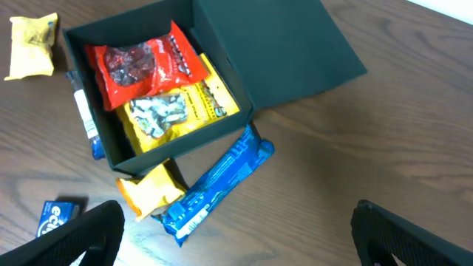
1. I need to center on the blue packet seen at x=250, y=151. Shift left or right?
Right.
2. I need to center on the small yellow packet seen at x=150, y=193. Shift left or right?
Left.
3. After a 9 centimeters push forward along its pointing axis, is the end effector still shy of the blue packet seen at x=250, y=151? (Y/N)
Y.
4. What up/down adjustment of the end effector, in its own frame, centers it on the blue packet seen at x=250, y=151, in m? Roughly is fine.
0.08 meters down.
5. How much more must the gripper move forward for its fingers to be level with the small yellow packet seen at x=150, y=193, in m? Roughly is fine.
0.17 meters.
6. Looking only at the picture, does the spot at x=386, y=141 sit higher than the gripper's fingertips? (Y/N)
Y.
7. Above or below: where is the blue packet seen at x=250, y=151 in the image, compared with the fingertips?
Above.
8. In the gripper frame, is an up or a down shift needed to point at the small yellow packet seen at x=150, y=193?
Down.
